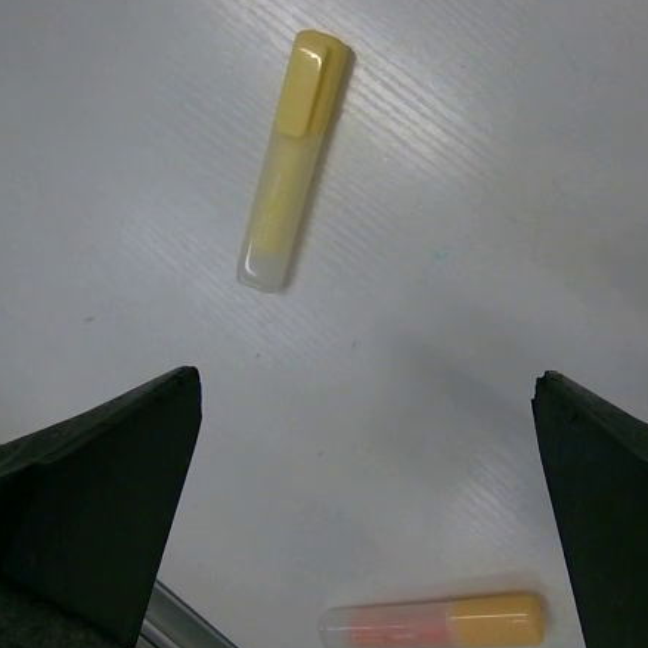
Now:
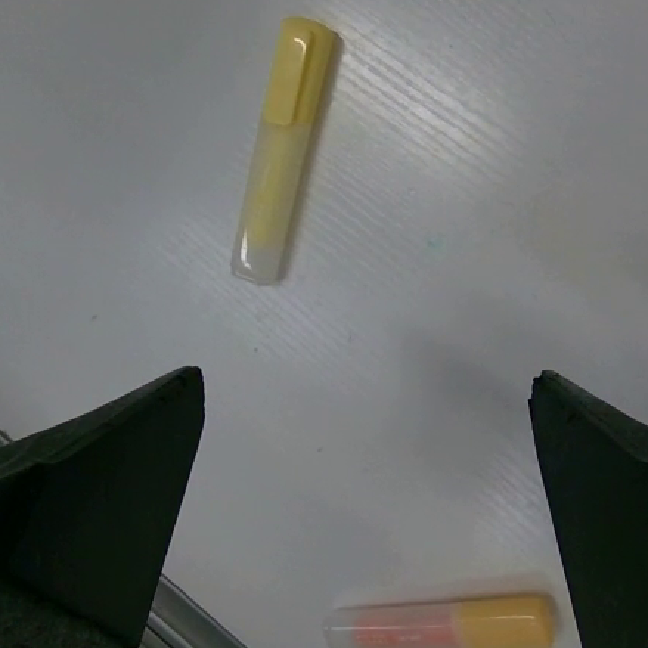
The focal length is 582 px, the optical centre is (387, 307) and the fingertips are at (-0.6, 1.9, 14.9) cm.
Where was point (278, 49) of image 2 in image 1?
[292, 62]
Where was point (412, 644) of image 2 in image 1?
[407, 642]
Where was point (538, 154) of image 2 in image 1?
[543, 173]
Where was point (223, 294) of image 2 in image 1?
[226, 300]
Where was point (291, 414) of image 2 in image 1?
[291, 418]
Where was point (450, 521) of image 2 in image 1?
[445, 523]
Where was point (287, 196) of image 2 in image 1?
[296, 205]
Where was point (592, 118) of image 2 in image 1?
[596, 141]
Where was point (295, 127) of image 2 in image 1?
[308, 139]
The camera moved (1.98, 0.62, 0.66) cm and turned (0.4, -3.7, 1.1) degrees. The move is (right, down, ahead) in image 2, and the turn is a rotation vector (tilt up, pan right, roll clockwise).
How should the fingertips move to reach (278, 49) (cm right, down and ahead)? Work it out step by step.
Match in image 1: (292, 62)
Lens distortion: small
Corrected for the turn = (292, 62) rotated by (-0.4, 3.7, -1.1) degrees = (326, 70)
Parallax in x = 326 - 278 = 48 px
Pixels from centre = 326 - 387 = -61 px
Depth = (focal length * move right - pixels from centre * move ahead) / parallax = (582 * 1.98 - (-61) * 0.66) / 48 = (1152.36 - (-40.26)) / 48 = 1192.62 / 48 = 24.8 cm
Right of the camera = (x - centre x) * depth / focal length = (278 - 387) * 24.8 / 582 = -4.6 cm
Down from the camera = (y - centre y) * depth / focal length = (49 - 307) * 24.8 / 582 = -11.0 cm
From the fingertips = (right, down, depth) - fingertips = (-4.6, -11.0, 24.8) - (-0.6, 1.9, 14.9) = (-4.0, -12.9, 9.9) cm
Is that point where the fingertips would close? no
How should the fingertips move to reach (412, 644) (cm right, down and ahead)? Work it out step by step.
Match in image 1: (407, 642)
Lens distortion: small
Corrected for the turn = (407, 642) rotated by (-0.4, 3.7, -1.1) degrees = (451, 648)
Parallax in x = 451 - 412 = 39 px
Pixels from centre = 451 - 387 = 64 px
Depth = (focal length * move right - pixels from centre * move ahead) / parallax = (582 * 1.98 - 64 * 0.66) / 39 = (1152.36 - 42.24) / 39 = 1110.12 / 39 = 28.5 cm
Right of the camera ~ 1.2 cm
Down from the camera ~ 16.7 cm
From the fingertips = (right, down, depth) - fingertips = (1.2, 16.7, 28.5) - (-0.6, 1.9, 14.9) = (1.8, 14.8, 13.6) cm
Is that point where the fingertips would close? no
